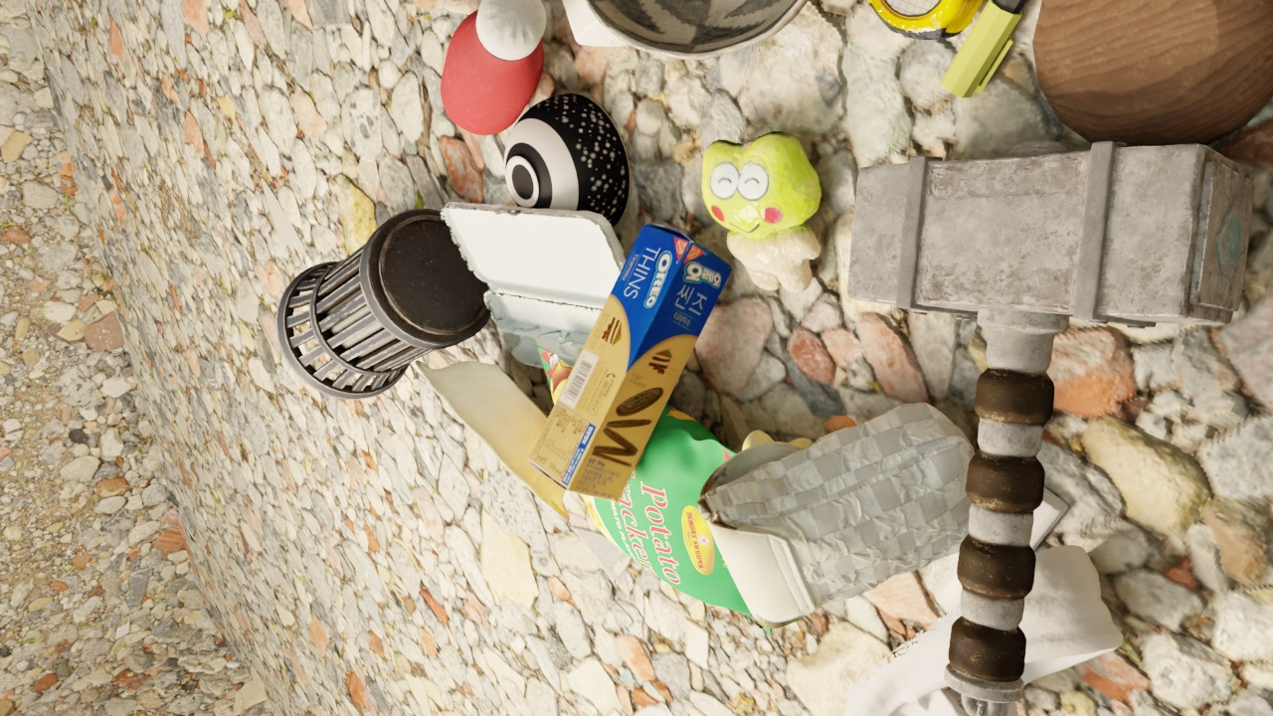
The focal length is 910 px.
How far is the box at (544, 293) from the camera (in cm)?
79.6
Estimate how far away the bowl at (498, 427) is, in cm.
91.1
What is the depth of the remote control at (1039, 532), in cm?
60.3
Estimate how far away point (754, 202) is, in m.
0.601
